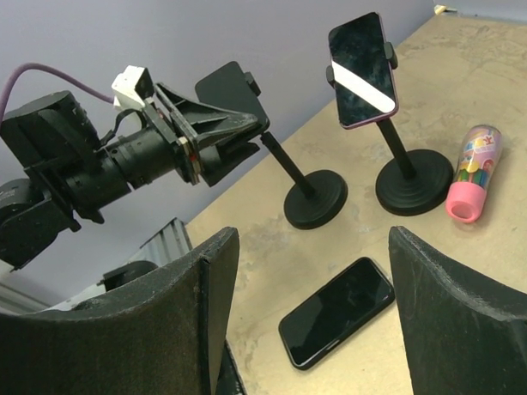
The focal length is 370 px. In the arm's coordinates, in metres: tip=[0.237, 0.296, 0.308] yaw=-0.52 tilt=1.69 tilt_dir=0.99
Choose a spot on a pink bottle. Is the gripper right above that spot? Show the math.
Pink bottle: pixel (481, 150)
Where the gripper would land: below the picture
Gap right in the picture ~ 0.102 m
Gap up in the picture ~ 0.273 m
Picture right, in the arm's axes = (cos(yaw), sin(yaw)) = (cos(-0.52), sin(-0.52)) = (0.868, -0.497)
Picture up, in the arm's axes = (-sin(yaw), cos(yaw)) = (0.497, 0.868)
Move = gap right * picture right + gap up * picture up = 0.102 * (0.868, -0.497) + 0.273 * (0.497, 0.868) = (0.224, 0.186) m
New position = tip + move = (0.237, 0.296) + (0.224, 0.186) = (0.461, 0.482) m
Distance to move = sqrt(0.224**2 + 0.186**2) = 0.291 m
Lined up (within 0.02 m)? 0.291 >= 0.02, so no
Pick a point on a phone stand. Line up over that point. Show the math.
Phone stand: pixel (415, 176)
Where the gripper would land: below the picture
Gap right in the picture ~ 0.015 m
Gap up in the picture ~ 0.296 m
Picture right, in the arm's axes = (cos(yaw), sin(yaw)) = (cos(-0.52), sin(-0.52)) = (0.868, -0.497)
Picture up, in the arm's axes = (-sin(yaw), cos(yaw)) = (0.497, 0.868)
Move = gap right * picture right + gap up * picture up = 0.015 * (0.868, -0.497) + 0.296 * (0.497, 0.868) = (0.160, 0.249) m
New position = tip + move = (0.237, 0.296) + (0.160, 0.249) = (0.397, 0.545) m
Distance to move = sqrt(0.160**2 + 0.249**2) = 0.296 m
Lined up before moving (within 0.02 m)? 0.296 >= 0.02, so no
